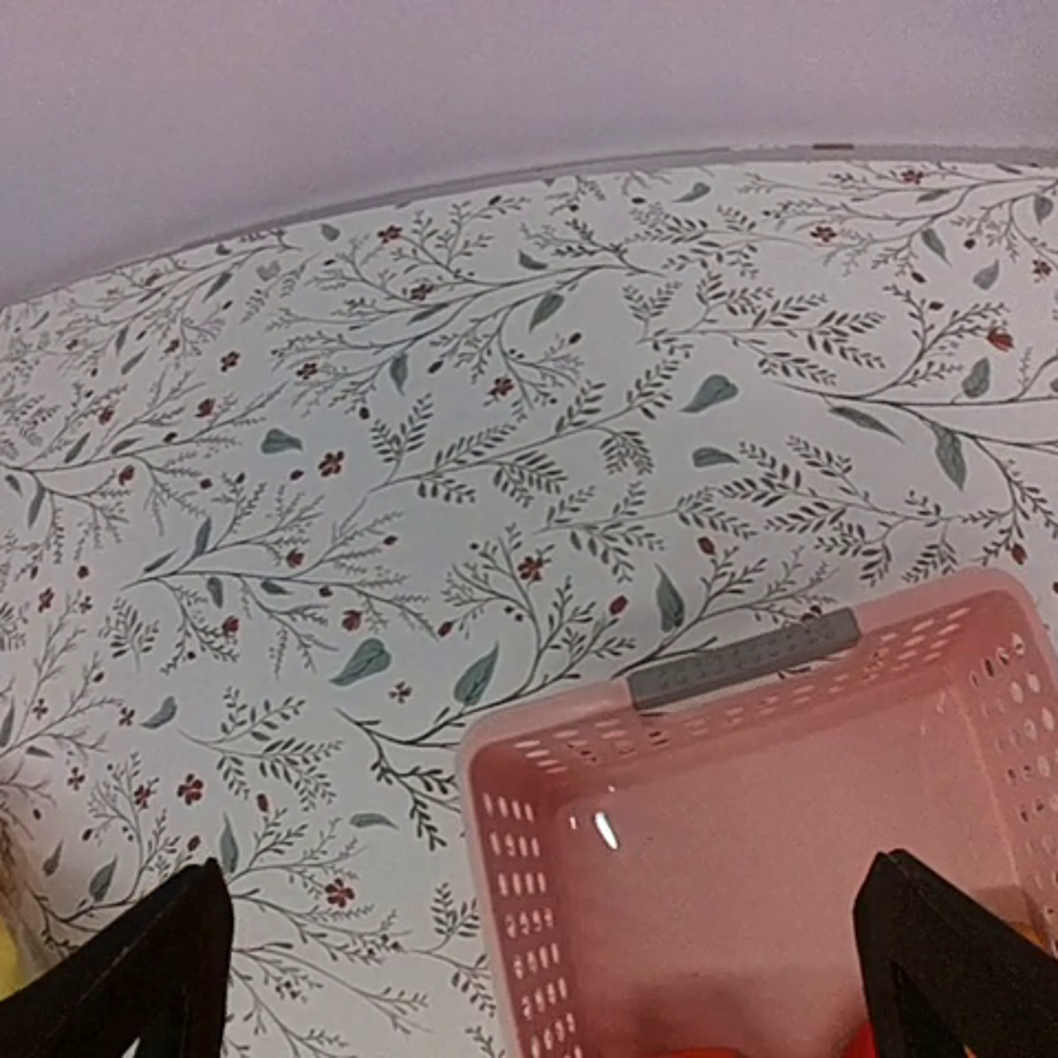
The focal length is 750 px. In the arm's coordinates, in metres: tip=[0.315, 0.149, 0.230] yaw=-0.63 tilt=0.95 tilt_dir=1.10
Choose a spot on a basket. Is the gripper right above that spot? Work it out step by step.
Basket: pixel (679, 821)
Where the gripper would land: (666, 891)
Gap right in the image: about 0.008 m
Gap up in the image: about 0.030 m
Image right, in the arm's axes = (cos(yaw), sin(yaw)) = (cos(-0.63), sin(-0.63)) = (0.808, -0.589)
Image up, in the arm's axes = (-sin(yaw), cos(yaw)) = (0.589, 0.808)
Move = gap right * image right + gap up * image up = 0.008 * (0.808, -0.589) + 0.030 * (0.589, 0.808) = (0.024, 0.020) m
Target = tip + move = (0.315, 0.149) + (0.024, 0.020) = (0.339, 0.169) m
Length of the move = sqrt(0.024^2 + 0.020^2) = 0.031 m
Lined up (within 0.02 m)? 0.031 >= 0.02, so no
